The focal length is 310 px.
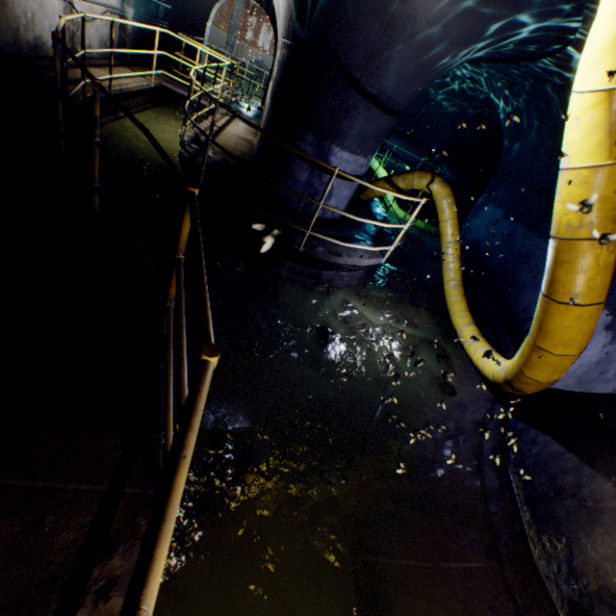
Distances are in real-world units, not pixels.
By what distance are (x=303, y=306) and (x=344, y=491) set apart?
2.80 m

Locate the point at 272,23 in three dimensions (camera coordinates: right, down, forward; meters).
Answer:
(-1.60, -12.96, 14.03)

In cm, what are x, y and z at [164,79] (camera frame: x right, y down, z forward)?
(-447, -710, 957)

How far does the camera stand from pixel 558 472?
9.54 ft

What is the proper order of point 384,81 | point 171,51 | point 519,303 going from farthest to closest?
point 171,51 → point 519,303 → point 384,81

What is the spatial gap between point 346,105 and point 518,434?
5180 mm

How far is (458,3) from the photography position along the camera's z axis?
3684mm

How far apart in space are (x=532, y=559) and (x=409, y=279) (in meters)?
5.65

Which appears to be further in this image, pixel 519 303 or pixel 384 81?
pixel 519 303

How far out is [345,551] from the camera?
2816 millimetres

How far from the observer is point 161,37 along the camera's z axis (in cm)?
1238

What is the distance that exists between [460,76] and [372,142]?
6.94 m

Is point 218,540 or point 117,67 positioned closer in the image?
point 218,540

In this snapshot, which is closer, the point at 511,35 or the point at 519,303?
the point at 511,35

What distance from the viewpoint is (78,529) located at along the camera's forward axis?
150cm

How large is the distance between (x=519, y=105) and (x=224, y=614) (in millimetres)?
11233

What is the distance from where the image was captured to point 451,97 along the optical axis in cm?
1129

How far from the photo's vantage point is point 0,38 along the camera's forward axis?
210 inches

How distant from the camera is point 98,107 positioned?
283cm

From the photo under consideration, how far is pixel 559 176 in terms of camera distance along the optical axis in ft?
7.44

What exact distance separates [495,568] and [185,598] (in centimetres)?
265

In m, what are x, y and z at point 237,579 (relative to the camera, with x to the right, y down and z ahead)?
(-0.54, 2.09, 2.37)

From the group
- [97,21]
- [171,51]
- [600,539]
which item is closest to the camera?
[600,539]
